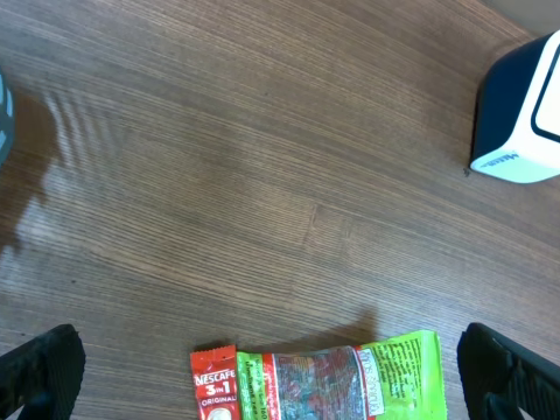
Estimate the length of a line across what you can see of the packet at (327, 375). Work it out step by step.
Real size ≈ 16.5 cm
Edges: (237, 375), (442, 375)
Apparent size = 442 - 237 = 205 px
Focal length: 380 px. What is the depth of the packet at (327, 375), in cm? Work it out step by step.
Depth = focal length · real size / apparent size = 380 · 16.5 / 205 = 30.6 cm
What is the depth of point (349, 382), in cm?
28.6
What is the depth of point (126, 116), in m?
0.291
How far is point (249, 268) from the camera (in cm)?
30.7
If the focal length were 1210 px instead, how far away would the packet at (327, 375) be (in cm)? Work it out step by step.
Depth = focal length · real size / apparent size = 1210 · 16.5 / 205 = 97.4 cm
